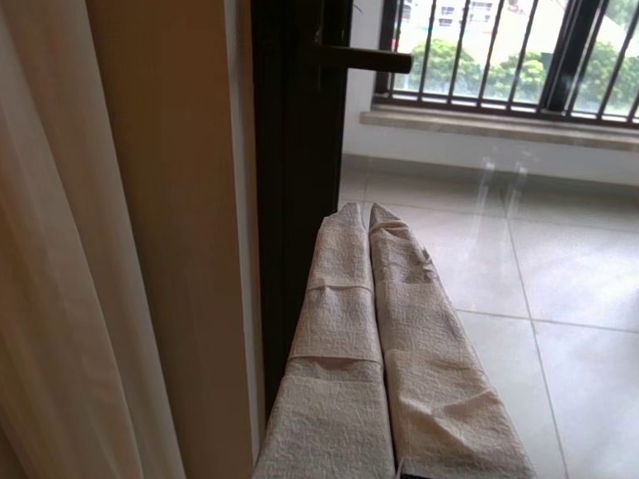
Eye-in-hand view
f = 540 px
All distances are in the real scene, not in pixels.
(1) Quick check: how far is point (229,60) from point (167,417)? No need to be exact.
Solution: I get 51 cm.
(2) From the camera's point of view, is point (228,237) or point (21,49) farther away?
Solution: Point (228,237) is the farther one.
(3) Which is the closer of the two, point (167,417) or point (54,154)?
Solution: Point (54,154) is nearer.
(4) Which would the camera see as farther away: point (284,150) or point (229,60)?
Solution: Point (284,150), by depth.
